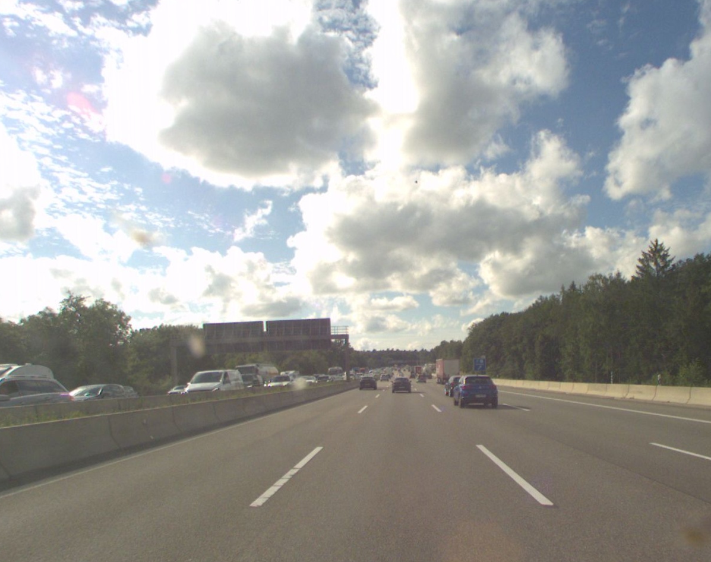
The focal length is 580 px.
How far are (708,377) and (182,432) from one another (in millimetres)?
77313

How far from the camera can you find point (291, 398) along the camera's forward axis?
3236cm

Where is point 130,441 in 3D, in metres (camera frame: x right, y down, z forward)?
(-5.01, 3.57, 12.86)

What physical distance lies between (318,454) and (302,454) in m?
0.38

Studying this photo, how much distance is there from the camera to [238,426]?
18264 mm

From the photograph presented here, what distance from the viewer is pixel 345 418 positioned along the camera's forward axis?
20826 mm

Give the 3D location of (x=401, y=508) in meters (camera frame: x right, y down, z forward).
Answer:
(0.53, 2.58, 6.32)

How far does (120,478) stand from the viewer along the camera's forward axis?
8.87 m

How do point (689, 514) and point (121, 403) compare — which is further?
point (121, 403)

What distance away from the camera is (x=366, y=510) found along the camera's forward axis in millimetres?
6323

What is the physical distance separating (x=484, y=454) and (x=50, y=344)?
210ft

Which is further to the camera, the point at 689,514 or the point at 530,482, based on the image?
the point at 530,482

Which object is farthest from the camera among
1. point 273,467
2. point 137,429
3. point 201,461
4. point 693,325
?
point 693,325

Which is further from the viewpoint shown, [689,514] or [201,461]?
[201,461]

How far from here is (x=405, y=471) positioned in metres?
8.89

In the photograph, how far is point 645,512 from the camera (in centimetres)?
579

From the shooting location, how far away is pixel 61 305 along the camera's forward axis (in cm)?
6885

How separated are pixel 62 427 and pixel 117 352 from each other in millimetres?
71577

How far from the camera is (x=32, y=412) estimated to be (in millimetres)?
11957

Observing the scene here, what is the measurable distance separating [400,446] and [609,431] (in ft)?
19.3

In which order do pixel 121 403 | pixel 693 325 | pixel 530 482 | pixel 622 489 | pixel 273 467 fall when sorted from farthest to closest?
pixel 693 325, pixel 121 403, pixel 273 467, pixel 530 482, pixel 622 489

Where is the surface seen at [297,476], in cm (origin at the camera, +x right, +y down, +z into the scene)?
(-88, 300, 868)

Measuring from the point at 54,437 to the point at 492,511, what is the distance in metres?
8.19
